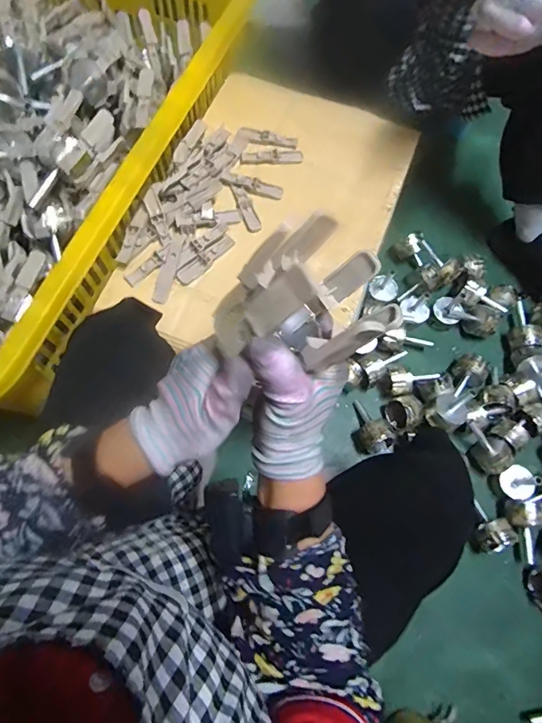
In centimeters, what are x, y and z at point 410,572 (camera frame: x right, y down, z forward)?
(14.2, 21.6, 43.2)

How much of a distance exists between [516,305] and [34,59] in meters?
0.996

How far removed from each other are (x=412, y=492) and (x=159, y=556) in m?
0.266

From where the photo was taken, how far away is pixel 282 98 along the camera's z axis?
0.717 m

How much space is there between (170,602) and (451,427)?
0.619 m

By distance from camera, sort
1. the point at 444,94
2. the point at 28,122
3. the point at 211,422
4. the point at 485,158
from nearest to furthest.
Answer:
the point at 211,422, the point at 28,122, the point at 444,94, the point at 485,158

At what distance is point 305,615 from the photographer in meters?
0.312

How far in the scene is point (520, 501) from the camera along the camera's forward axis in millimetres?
751

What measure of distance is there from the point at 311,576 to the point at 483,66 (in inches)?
35.68

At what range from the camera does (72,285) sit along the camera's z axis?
489 mm

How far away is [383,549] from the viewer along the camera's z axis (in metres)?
0.445

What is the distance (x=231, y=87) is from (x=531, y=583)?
1003 millimetres

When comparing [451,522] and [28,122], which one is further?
[28,122]

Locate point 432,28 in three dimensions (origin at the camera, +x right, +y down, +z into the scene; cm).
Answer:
(29.3, -60.4, 76.6)

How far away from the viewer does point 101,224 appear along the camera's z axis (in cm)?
50.7

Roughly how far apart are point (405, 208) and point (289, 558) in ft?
2.802

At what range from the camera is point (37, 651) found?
248 mm

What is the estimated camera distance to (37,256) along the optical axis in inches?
22.80

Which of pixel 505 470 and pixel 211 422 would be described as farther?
pixel 505 470

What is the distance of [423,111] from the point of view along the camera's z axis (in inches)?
35.47

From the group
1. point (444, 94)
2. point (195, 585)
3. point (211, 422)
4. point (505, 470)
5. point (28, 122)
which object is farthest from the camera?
point (444, 94)

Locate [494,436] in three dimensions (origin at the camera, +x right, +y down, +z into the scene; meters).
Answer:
(0.427, 0.143, 0.807)

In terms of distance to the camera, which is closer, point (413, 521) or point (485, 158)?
point (413, 521)
